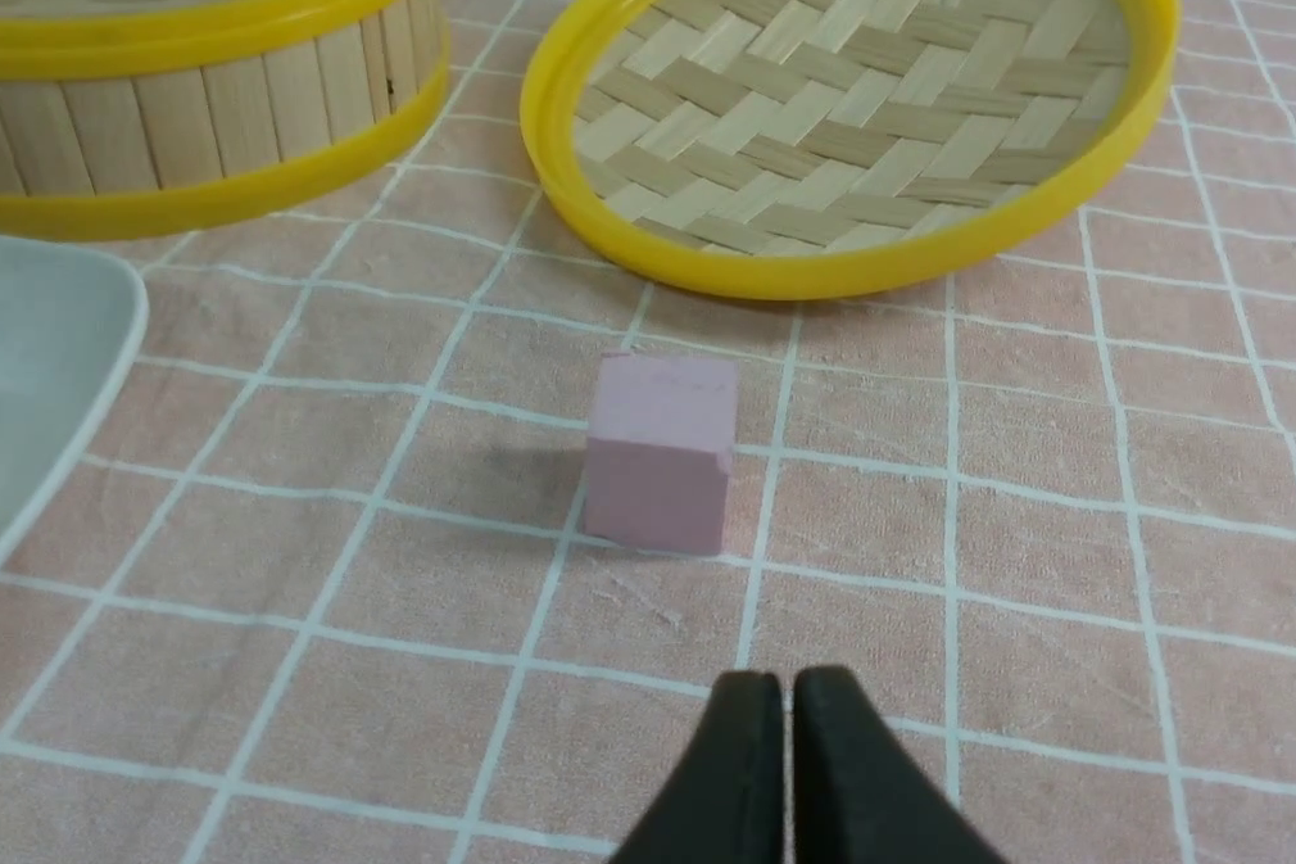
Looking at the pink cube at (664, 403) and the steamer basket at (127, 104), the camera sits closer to the pink cube.
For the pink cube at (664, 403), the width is 3.3 centimeters.
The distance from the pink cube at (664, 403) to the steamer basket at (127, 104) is 19.6 centimeters.
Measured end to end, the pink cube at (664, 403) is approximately 4.8 centimeters.
